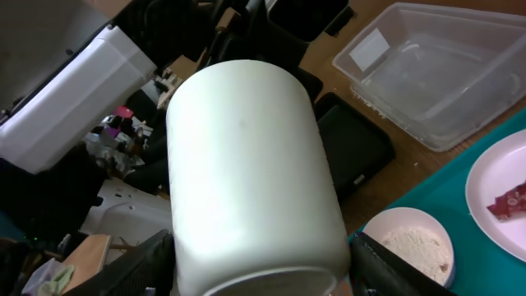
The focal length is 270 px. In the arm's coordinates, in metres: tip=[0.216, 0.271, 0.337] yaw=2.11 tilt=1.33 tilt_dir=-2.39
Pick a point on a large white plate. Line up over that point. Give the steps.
Large white plate: at (497, 173)
Going straight down, the gripper lands at: (259, 244)
Gap right in the image ≈ 0.124 m
Gap up in the image ≈ 0.189 m
Image right, in the arm's axes = (cos(yaw), sin(yaw)) = (cos(2.11), sin(2.11)) = (-0.513, 0.858)
Image up, in the arm's axes = (-sin(yaw), cos(yaw)) = (-0.858, -0.513)
Move = gap right · image right + gap up · image up = 0.124 · (-0.513, 0.858) + 0.189 · (-0.858, -0.513) = (-0.226, 0.009) m
New position = tip + move = (0.216, 0.271) + (-0.226, 0.009) = (-0.010, 0.280) m
Length of the move = √((-0.226)² + 0.009²) = 0.226 m
Lined up to begin with (within 0.02 m)? 0.226 ≥ 0.02, so no
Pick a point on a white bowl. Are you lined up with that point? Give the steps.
White bowl: at (395, 218)
Going straight down, the gripper lands at: (259, 244)
Gap right in the image ≈ -0.014 m (measured in the arm's xy plane; from this camera angle, the point appears right of the landing spot)
Gap up in the image ≈ 0.168 m
Image right, in the arm's axes = (cos(yaw), sin(yaw)) = (cos(2.11), sin(2.11)) = (-0.513, 0.858)
Image up, in the arm's axes = (-sin(yaw), cos(yaw)) = (-0.858, -0.513)
Move = gap right · image right + gap up · image up = -0.014 · (-0.513, 0.858) + 0.168 · (-0.858, -0.513) = (-0.137, -0.098) m
New position = tip + move = (0.216, 0.271) + (-0.137, -0.098) = (0.079, 0.173) m
Length of the move = √((-0.137)² + (-0.098)²) = 0.168 m
Lined up (within 0.02 m)? 0.168 ≥ 0.02, so no
